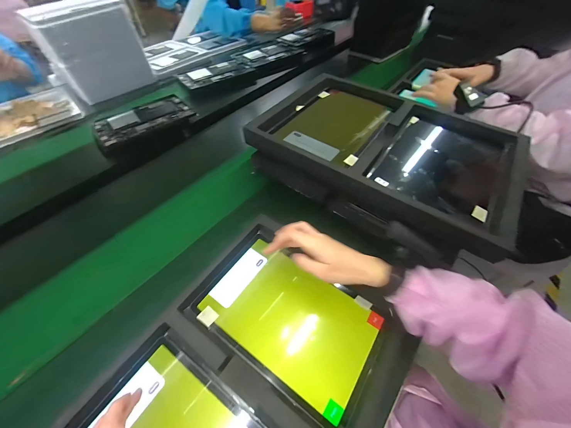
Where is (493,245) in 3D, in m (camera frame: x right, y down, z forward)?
(0.258, 0.039, 0.302)

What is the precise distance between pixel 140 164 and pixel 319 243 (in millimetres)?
555

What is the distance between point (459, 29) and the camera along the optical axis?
27.09 inches

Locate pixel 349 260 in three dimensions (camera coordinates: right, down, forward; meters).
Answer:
(0.081, 0.058, 0.306)

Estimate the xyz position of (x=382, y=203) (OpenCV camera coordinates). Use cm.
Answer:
(15.0, -1.7, 37.4)

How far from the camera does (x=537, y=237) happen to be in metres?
0.604

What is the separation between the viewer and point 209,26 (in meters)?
1.173

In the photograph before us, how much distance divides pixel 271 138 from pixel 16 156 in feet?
2.504

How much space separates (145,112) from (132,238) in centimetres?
42.7

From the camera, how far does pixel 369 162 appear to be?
39.3 cm

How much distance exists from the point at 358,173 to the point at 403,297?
186 mm

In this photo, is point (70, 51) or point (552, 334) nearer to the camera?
point (552, 334)

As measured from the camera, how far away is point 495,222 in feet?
1.083

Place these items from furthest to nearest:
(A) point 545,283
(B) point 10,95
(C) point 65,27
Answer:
(B) point 10,95
(A) point 545,283
(C) point 65,27

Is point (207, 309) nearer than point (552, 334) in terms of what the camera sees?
No

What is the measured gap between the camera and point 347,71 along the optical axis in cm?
101.1

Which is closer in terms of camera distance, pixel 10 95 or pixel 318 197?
pixel 318 197

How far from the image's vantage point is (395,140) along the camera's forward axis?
1.526 feet

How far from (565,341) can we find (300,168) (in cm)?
36.4

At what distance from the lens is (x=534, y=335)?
0.232 meters

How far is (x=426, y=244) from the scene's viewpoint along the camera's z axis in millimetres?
370

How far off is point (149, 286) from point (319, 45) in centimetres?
120.1

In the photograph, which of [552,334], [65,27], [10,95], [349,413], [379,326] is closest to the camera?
[552,334]
